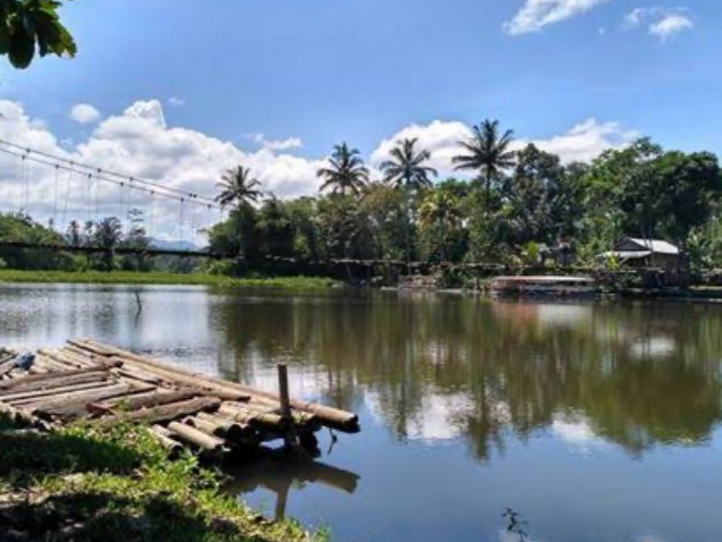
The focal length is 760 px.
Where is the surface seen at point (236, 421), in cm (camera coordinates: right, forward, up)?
(-177, 1079, -213)

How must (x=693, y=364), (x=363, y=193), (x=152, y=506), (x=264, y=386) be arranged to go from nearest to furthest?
(x=152, y=506), (x=264, y=386), (x=693, y=364), (x=363, y=193)

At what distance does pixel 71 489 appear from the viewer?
6.44 metres

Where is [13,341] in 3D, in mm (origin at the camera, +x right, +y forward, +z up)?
(-11406, 25000, -2322)

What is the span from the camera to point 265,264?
79.2 metres

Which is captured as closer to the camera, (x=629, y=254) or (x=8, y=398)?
(x=8, y=398)

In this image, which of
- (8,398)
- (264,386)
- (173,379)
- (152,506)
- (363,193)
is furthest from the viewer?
(363,193)

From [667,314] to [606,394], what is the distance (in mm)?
27698

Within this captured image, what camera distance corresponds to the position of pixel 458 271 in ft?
231

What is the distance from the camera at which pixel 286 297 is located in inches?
2161

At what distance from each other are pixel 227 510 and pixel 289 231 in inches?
2684

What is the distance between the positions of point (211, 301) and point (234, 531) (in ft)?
145

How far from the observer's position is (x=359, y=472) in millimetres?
11040

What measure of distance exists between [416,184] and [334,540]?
224 ft

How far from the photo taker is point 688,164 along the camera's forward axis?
60515mm

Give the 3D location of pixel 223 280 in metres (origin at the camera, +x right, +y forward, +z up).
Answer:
(-13.75, 76.44, -0.97)

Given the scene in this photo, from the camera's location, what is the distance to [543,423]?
14.7 meters

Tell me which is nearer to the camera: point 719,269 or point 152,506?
point 152,506

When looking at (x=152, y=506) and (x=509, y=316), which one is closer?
(x=152, y=506)

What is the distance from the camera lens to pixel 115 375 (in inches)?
563

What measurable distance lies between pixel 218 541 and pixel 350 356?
59.9ft

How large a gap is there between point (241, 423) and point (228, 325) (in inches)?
865

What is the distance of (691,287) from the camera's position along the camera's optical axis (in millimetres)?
62721
